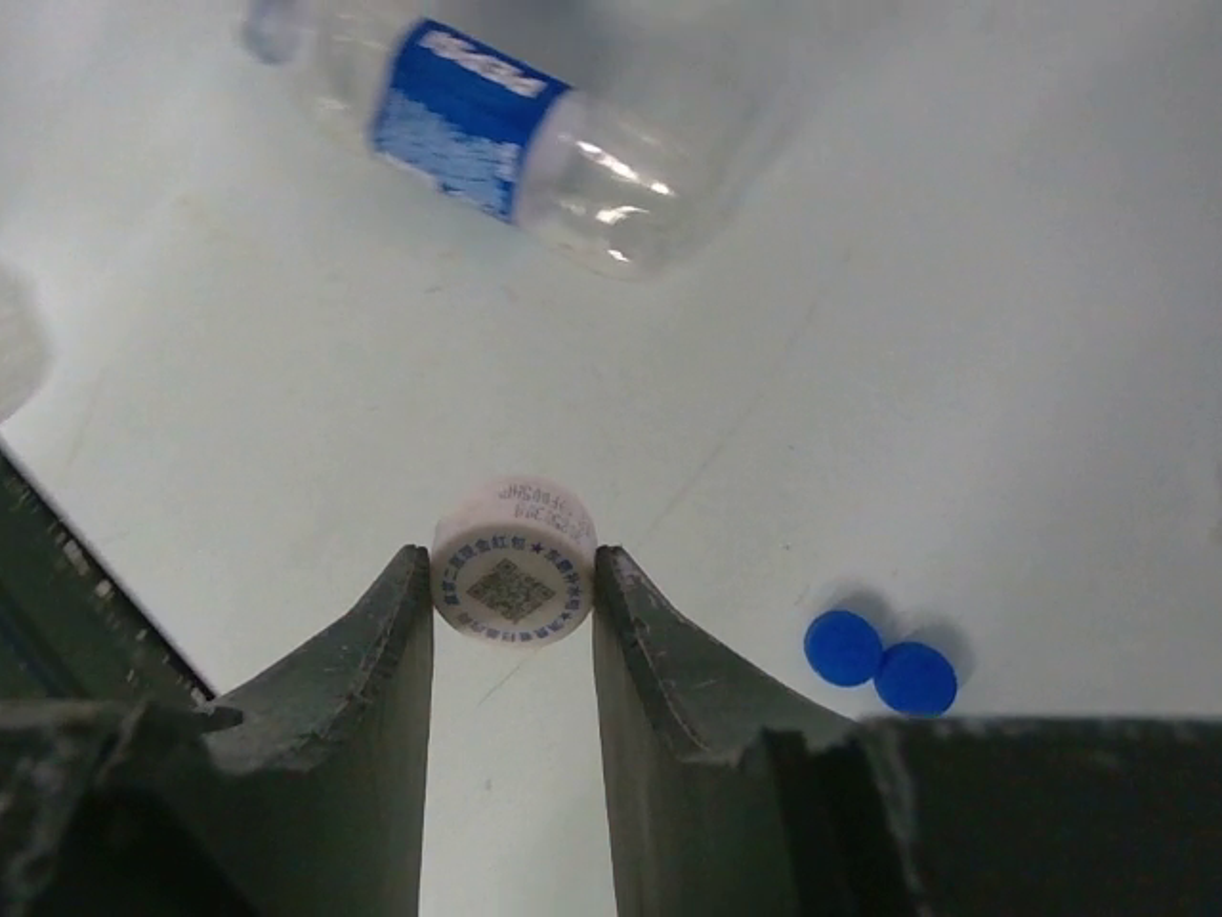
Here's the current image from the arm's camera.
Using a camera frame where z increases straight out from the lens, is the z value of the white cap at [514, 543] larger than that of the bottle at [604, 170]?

No

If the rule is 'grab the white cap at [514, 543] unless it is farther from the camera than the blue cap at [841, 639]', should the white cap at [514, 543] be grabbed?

Yes

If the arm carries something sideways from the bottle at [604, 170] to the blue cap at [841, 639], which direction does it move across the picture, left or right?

Right

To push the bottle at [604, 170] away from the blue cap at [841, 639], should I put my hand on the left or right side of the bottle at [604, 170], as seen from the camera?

Right

